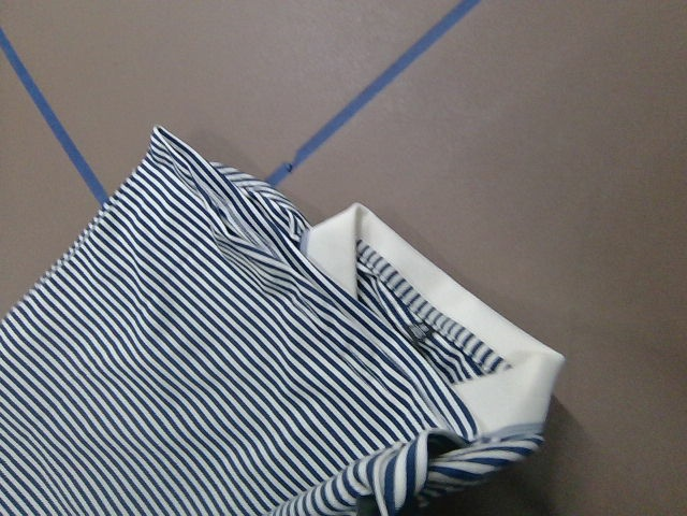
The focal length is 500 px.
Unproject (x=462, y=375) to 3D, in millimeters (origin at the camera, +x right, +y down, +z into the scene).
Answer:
(66, 67, 281)

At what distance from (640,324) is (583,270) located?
1.62 inches

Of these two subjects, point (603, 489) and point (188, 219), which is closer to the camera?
point (603, 489)

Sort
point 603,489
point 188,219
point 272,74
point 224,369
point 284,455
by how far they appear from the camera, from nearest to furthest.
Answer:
point 603,489
point 284,455
point 224,369
point 188,219
point 272,74

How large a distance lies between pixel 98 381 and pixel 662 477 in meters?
0.35

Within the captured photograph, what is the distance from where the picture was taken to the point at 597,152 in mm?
301

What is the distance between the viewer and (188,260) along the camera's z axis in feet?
1.12

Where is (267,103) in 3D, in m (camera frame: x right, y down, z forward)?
(-0.058, -0.114, 0.371)

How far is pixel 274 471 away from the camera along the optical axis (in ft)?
0.98

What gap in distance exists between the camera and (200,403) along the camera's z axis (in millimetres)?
323

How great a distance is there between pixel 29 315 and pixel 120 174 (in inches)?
4.97

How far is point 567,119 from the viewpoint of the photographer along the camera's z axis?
30.9 cm

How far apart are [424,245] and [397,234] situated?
0.070ft

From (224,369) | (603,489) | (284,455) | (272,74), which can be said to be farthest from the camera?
(272,74)

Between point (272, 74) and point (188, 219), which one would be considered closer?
point (188, 219)

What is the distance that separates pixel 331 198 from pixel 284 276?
0.07 m

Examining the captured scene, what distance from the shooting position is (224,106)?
1.250 feet

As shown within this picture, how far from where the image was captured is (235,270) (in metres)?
0.33

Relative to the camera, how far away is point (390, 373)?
292 mm

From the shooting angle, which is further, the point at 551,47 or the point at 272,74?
the point at 272,74

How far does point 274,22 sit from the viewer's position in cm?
38.6

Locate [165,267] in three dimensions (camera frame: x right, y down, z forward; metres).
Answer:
(-0.124, 0.007, 0.344)

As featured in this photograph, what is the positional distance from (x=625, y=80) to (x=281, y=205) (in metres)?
0.23
